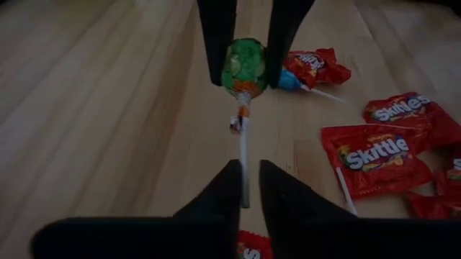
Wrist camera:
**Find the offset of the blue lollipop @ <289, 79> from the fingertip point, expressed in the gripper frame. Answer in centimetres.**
5.1 cm to the right / 2.3 cm up / 15.7 cm forward.

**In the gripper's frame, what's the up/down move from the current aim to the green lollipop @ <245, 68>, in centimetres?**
4.5 cm up.

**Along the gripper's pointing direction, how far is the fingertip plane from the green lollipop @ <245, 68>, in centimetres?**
~2.2 cm.

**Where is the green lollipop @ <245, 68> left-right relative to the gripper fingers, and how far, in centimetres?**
0.4 cm to the left.

